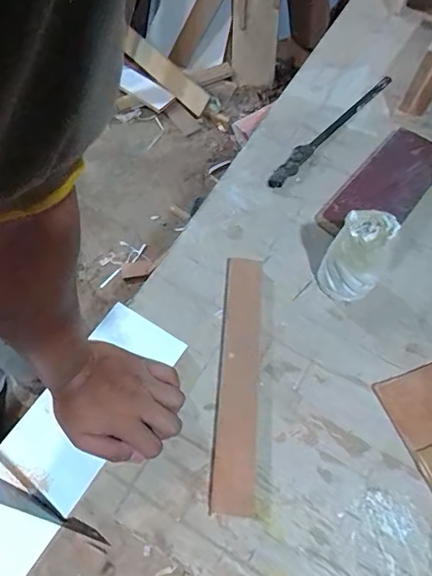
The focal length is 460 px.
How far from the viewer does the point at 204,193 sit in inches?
62.92

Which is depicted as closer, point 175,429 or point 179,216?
point 175,429

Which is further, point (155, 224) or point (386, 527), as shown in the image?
point (155, 224)

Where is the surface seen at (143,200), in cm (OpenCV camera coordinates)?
(-25.3, -30.3, 155.1)

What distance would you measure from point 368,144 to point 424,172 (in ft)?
0.306

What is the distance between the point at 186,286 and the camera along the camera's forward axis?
55.3cm

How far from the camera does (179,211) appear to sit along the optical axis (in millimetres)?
1526

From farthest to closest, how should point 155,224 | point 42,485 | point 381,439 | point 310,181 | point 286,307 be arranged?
point 155,224
point 310,181
point 286,307
point 381,439
point 42,485

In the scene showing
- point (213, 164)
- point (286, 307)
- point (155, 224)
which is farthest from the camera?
point (213, 164)

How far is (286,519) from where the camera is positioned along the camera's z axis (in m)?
0.436

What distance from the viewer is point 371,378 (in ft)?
1.669

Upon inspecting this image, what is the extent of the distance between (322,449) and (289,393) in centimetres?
6.3

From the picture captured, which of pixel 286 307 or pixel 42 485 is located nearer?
pixel 42 485

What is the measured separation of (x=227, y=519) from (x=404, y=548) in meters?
0.165

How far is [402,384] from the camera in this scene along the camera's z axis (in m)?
0.507

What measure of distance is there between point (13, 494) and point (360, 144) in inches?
25.35

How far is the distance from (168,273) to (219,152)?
50.01 inches

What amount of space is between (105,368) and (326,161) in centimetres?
45.3

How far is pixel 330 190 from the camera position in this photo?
2.103 feet

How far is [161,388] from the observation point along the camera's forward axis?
44.9 cm

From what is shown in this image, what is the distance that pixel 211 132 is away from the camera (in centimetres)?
175.9

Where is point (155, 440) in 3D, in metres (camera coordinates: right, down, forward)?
(-0.059, 0.145, 0.433)

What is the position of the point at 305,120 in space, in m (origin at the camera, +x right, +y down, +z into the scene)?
(0.136, -0.258, 0.708)
